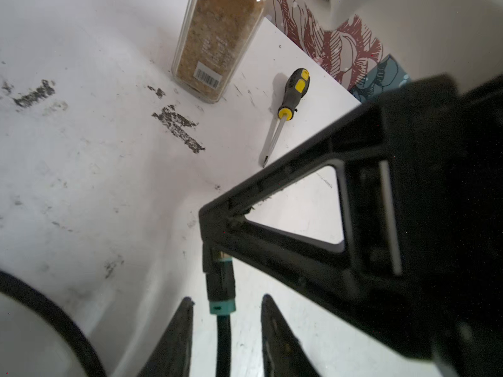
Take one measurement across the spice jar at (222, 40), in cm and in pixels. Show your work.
True size ≈ 5.0 cm
Endpoints: (183, 22), (245, 52)
Apparent size = √((245 - 183)² + (52 - 22)²) = 69 px
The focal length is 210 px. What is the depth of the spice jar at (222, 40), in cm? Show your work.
Distance from the camera = focal length · true size / apparent size = 210 · 5.0 / 69 = 15.2 cm
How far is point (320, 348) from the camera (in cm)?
14.8
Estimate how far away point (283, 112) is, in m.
0.235
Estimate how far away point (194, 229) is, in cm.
14.5
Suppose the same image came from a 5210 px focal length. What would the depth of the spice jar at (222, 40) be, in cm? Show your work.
Distance from the camera = focal length · true size / apparent size = 5210 · 5.0 / 69 = 377.5 cm
